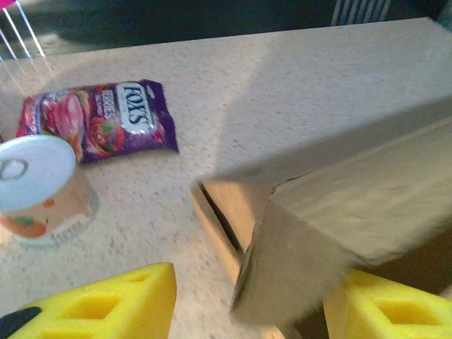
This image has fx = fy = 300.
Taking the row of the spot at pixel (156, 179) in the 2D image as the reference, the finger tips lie below it.
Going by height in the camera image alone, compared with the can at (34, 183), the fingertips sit lower.
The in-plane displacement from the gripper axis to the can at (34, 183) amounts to 16.3 centimetres to the left and 3.7 centimetres down.
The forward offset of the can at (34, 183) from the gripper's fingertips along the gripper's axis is 12.5 centimetres.
